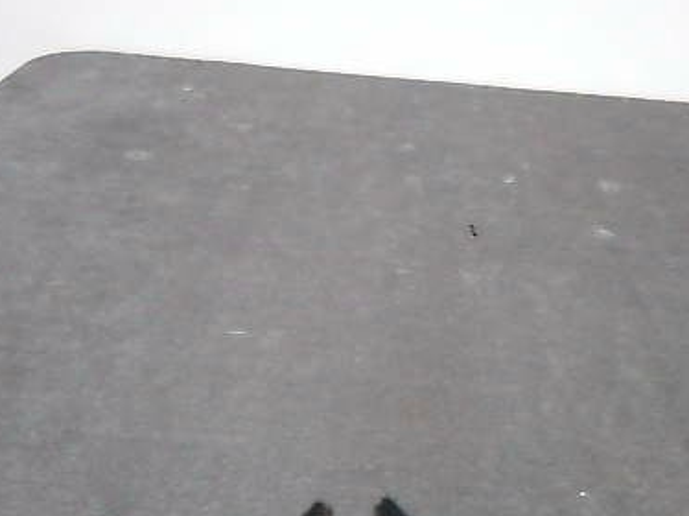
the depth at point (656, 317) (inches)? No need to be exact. approximately 16 inches
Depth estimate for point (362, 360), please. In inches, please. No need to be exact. approximately 14 inches
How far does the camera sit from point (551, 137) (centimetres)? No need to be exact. approximately 62 centimetres
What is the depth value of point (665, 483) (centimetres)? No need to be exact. approximately 30 centimetres
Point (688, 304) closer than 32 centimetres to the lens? no
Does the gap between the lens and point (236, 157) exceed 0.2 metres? yes
